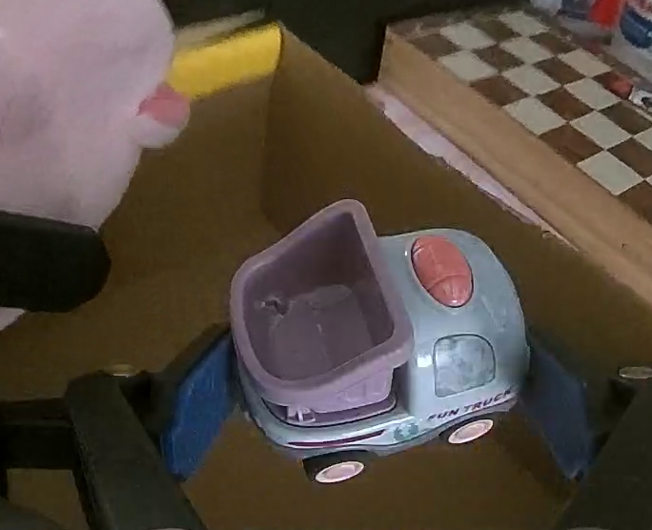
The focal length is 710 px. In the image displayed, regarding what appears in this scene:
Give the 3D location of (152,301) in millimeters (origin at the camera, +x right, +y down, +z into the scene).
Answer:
(-86, 19, 347)

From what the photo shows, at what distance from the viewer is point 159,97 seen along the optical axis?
0.505 feet

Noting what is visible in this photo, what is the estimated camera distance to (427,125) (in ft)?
1.55

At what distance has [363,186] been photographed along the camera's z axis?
0.30 metres

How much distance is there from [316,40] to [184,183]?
211mm

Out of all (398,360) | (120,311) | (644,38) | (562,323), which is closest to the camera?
(398,360)

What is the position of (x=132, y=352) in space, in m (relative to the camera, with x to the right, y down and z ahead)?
(-0.090, 0.042, 0.325)

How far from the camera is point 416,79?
0.47 m

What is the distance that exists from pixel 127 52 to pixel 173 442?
0.286ft

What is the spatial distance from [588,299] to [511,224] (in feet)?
0.13

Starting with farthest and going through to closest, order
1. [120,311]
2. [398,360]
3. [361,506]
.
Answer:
1. [120,311]
2. [361,506]
3. [398,360]

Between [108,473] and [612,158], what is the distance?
1.261ft

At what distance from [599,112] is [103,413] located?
0.42m

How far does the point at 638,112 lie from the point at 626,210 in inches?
4.28

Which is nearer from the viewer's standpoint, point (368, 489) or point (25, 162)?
point (25, 162)

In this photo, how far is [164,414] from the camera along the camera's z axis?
0.10m

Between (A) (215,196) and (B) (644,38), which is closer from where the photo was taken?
(A) (215,196)

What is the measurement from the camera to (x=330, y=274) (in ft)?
0.43

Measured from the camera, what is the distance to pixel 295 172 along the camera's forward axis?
0.34 meters

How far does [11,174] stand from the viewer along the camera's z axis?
124 millimetres

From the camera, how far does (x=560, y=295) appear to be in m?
0.24

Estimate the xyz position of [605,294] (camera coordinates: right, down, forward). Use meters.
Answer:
(0.092, 0.011, 0.223)

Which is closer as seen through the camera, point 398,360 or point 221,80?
point 398,360
